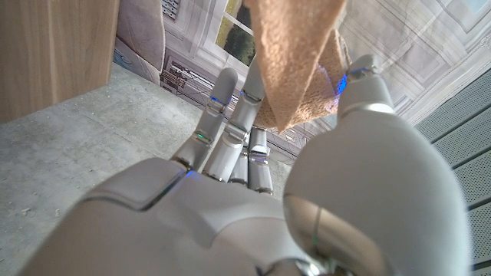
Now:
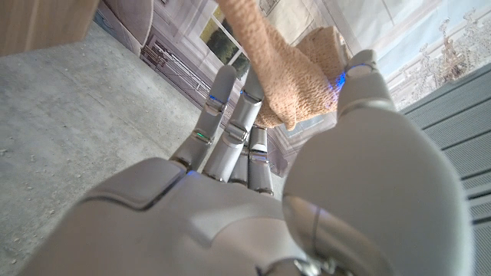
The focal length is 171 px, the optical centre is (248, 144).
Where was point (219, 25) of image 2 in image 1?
[234, 21]
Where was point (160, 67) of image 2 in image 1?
[181, 89]
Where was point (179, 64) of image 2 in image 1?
[200, 80]
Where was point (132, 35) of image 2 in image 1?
[149, 63]
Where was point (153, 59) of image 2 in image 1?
[172, 82]
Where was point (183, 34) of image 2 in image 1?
[198, 46]
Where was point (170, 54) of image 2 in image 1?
[189, 71]
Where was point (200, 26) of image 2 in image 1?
[214, 30]
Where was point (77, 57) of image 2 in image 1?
[102, 100]
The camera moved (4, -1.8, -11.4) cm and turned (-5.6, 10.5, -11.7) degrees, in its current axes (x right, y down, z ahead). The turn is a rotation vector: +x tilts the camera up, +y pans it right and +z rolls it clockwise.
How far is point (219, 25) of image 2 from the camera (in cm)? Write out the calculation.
In image 1: (234, 21)
Lens distortion: small, but non-square pixels can throw off triangulation
Depth ≈ 54.5 cm
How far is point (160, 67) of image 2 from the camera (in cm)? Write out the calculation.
In image 1: (181, 89)
Lens distortion: small, but non-square pixels can throw off triangulation
Depth ≈ 62.1 cm
